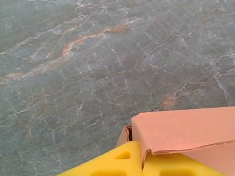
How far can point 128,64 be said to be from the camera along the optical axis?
0.799ft

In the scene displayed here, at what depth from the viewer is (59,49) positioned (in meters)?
0.246

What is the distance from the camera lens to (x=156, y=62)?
24.8cm

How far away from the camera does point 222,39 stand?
0.885ft

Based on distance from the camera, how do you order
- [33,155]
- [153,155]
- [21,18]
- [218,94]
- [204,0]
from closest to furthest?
1. [153,155]
2. [33,155]
3. [218,94]
4. [21,18]
5. [204,0]

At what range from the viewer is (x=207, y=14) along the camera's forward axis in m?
0.288

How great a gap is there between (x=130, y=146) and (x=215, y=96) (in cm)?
17.3

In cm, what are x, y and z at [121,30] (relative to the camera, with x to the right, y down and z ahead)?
(0.5, -6.5, 26.4)

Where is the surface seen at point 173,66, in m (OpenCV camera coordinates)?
(0.059, -0.023, 0.247)

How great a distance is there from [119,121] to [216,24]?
17.5 centimetres

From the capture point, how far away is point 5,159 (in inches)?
7.70

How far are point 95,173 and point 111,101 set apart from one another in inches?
5.91

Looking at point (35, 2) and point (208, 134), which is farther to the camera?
point (35, 2)

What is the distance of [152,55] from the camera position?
0.251 meters

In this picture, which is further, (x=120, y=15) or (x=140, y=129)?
(x=120, y=15)

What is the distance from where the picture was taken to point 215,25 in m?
0.280

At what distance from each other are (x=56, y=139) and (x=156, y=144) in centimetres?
14.0

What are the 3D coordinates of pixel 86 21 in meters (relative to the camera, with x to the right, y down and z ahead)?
(-0.035, -0.074, 0.266)

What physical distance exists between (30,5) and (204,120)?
0.242 m

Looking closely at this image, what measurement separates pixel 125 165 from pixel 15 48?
20.6 cm

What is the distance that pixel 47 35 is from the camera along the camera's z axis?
0.827 feet

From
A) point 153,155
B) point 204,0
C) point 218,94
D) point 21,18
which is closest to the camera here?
point 153,155

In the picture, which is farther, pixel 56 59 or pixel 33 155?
pixel 56 59
